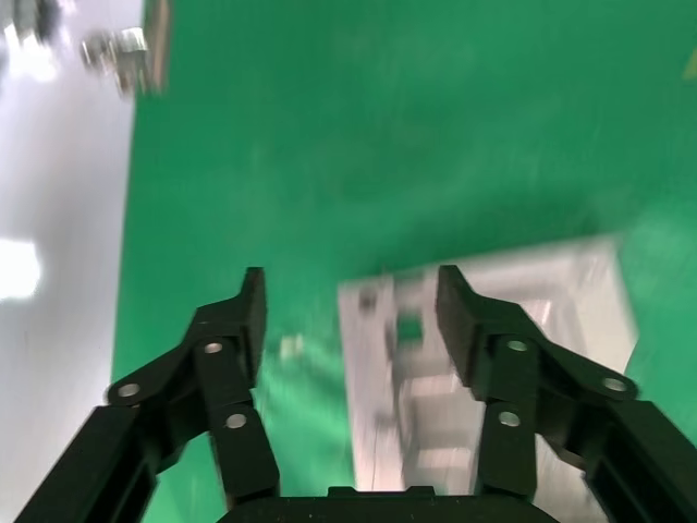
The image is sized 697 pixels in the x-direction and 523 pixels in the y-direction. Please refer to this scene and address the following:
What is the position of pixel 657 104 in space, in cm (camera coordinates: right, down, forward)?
(13.8, -7.1, 22.8)

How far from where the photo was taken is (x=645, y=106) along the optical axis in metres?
0.229

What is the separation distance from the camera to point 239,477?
3.19 inches

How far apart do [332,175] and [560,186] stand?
120mm

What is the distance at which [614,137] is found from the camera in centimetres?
23.3

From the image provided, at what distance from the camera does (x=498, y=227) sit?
246mm

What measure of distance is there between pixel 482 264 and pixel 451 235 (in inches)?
0.87

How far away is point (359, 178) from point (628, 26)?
0.143 metres

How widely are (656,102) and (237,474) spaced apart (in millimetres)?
241

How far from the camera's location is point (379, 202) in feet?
0.874

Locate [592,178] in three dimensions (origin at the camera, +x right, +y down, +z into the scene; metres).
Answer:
(0.115, -0.040, 0.234)

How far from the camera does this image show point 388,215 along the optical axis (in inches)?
10.40

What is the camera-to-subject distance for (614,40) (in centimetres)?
23.6

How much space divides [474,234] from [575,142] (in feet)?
0.207

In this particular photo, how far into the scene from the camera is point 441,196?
0.841 feet

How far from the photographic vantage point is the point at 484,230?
24.8cm

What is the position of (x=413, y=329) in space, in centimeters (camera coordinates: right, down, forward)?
(3.3, 3.6, 24.6)
